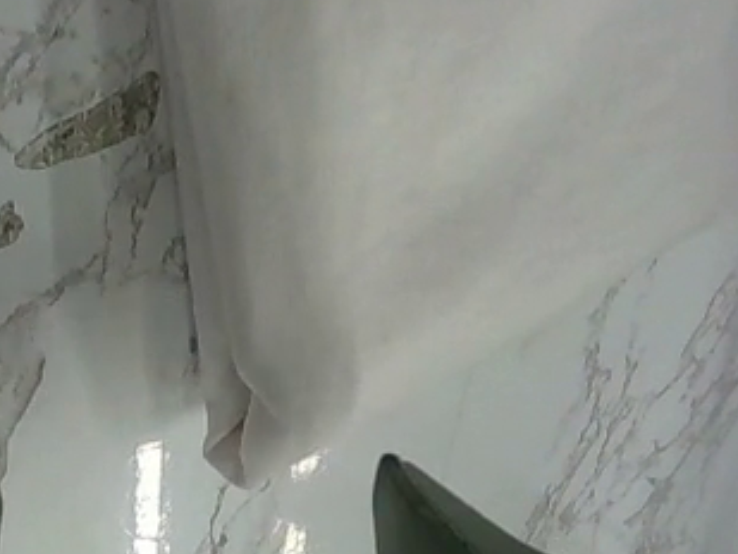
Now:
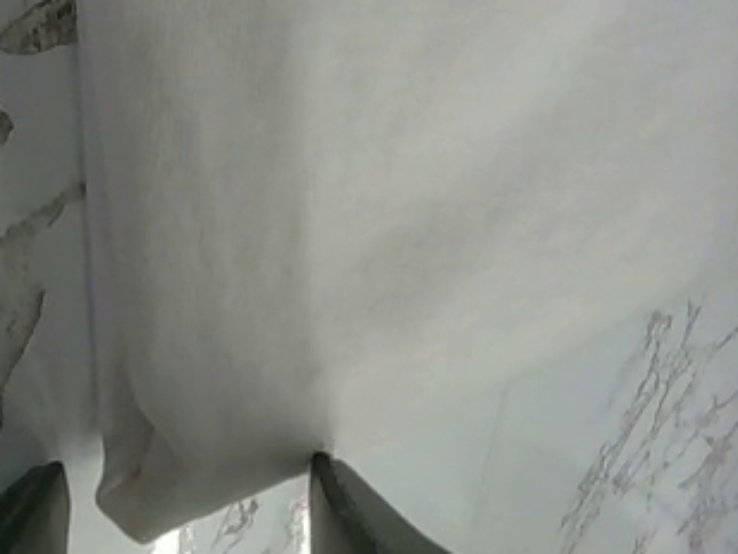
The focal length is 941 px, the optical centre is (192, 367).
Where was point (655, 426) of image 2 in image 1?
[598, 468]
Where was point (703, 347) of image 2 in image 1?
[642, 396]
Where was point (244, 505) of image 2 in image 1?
[215, 538]
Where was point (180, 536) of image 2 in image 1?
out of view
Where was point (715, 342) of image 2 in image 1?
[654, 392]
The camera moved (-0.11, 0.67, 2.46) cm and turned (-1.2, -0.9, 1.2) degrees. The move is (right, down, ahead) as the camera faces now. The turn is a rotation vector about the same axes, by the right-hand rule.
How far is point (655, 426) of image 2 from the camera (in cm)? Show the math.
In image 1: (598, 468)
Lens distortion: small
With the camera's turn undone = (598, 468) rotated by (1.2, 0.9, -1.2) degrees = (617, 440)
Shift in x = 617 − 655 = -38 px
Pixels from centre = 617 − 192 = 425 px
Depth = (focal length × move right − pixels from centre × move ahead) / shift = (941 × (-0.11) − 425 × 2.46) / (-38) = (-103.51 − 1045.5) / (-38) = -1149.01 / (-38) = 30.2 cm
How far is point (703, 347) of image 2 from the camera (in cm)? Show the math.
In image 1: (642, 396)
Lens distortion: small
With the camera's turn undone = (642, 396) rotated by (1.2, 0.9, -1.2) degrees = (660, 367)
Shift in x = 660 − 703 = -43 px
Pixels from centre = 660 − 192 = 468 px
Depth = (focal length × move right − pixels from centre × move ahead) / shift = (941 × (-0.11) − 468 × 2.46) / (-43) = (-103.51 − 1151.28) / (-43) = -1254.79 / (-43) = 29.2 cm
